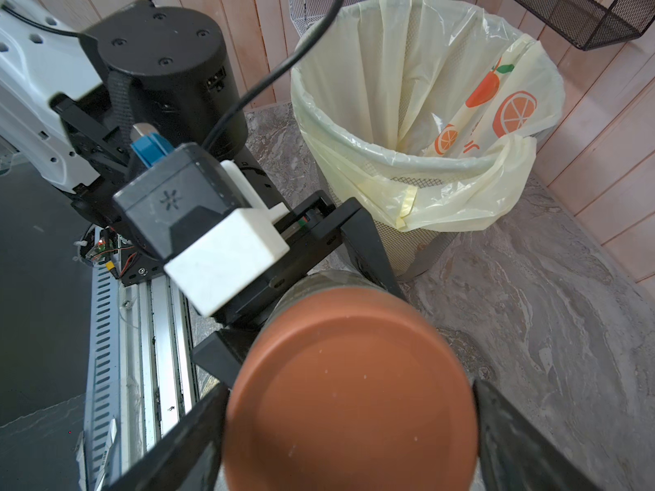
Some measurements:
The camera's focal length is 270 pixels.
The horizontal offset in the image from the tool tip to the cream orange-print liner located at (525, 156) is thirteen centimetres right.
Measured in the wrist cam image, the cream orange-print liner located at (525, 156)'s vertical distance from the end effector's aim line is five centimetres up.
